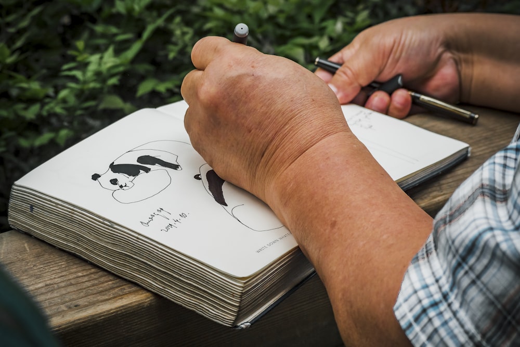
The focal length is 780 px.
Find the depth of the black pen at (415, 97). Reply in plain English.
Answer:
That's 60.0 centimeters.
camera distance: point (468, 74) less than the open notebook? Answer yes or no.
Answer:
No.
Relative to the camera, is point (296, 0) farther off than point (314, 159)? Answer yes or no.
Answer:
Yes.
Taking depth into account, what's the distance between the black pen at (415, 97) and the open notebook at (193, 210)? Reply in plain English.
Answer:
roughly 23.8 centimeters
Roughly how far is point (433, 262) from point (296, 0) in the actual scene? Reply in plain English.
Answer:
39.7 centimeters or so.
